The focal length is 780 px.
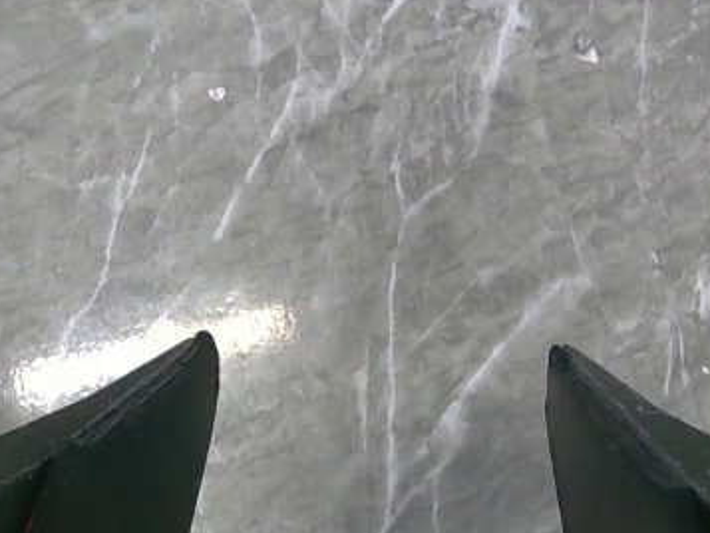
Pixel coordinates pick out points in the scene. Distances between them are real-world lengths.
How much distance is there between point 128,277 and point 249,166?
0.234 feet

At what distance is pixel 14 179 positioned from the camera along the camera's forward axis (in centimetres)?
34.5

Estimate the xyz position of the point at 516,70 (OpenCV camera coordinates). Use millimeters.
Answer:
(77, -93, 366)

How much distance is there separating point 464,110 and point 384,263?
82mm

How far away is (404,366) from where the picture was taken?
34.2cm

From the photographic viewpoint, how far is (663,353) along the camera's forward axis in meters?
0.35

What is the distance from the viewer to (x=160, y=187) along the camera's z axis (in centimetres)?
34.8

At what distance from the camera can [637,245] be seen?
356 mm

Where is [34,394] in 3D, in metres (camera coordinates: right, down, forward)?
(-0.132, 0.053, 0.332)

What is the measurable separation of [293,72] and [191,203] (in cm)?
7.6

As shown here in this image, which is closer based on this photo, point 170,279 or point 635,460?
point 635,460

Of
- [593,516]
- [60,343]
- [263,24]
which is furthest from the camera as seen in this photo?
[263,24]

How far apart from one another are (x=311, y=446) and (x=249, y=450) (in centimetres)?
2.6

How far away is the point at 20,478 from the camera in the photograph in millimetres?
83

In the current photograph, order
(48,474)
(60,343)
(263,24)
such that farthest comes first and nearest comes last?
(263,24)
(60,343)
(48,474)

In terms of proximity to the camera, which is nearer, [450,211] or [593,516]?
[593,516]

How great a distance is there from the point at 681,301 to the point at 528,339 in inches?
3.00

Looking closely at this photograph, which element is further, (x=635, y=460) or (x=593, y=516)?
(x=593, y=516)

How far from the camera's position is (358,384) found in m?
0.34

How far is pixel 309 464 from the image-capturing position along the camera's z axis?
333 mm

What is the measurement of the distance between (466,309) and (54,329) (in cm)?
17.7

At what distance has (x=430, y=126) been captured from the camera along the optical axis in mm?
359

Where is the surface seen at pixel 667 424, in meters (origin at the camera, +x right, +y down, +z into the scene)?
(0.041, 0.021, 0.100)
